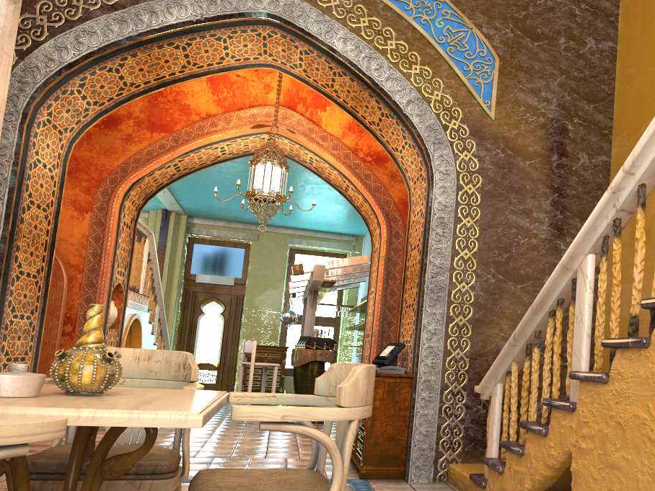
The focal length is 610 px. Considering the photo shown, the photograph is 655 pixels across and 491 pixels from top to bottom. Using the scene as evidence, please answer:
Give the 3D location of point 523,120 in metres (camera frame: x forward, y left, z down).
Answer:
(6.51, -2.06, -1.38)

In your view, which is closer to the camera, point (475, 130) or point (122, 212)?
point (475, 130)

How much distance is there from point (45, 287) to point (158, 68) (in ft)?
8.00

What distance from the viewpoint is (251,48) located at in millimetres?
7063

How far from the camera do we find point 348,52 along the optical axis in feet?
20.9

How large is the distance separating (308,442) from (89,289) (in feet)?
11.6

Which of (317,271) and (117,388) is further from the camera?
(317,271)

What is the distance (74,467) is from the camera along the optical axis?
258cm

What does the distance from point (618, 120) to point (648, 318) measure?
2401mm

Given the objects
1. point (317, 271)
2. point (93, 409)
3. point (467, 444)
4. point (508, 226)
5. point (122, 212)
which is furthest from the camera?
point (317, 271)

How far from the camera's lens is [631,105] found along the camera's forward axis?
6233 mm

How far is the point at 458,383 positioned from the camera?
6.01 m

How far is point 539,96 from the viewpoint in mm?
6570

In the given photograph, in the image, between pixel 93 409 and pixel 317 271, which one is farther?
pixel 317 271

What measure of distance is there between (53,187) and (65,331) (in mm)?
2769

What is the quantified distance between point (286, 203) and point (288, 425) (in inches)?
484

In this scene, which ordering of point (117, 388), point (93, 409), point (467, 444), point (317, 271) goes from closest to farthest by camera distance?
point (93, 409) < point (117, 388) < point (467, 444) < point (317, 271)

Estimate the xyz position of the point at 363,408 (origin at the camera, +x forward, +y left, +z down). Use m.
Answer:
(2.46, -0.15, 0.65)

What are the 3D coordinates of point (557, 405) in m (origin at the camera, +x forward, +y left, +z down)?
(3.54, -1.41, 0.98)

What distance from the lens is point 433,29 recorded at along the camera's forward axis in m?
6.58

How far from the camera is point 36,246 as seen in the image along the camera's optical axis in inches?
260

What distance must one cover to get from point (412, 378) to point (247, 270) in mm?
11480

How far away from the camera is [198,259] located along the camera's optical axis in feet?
56.4
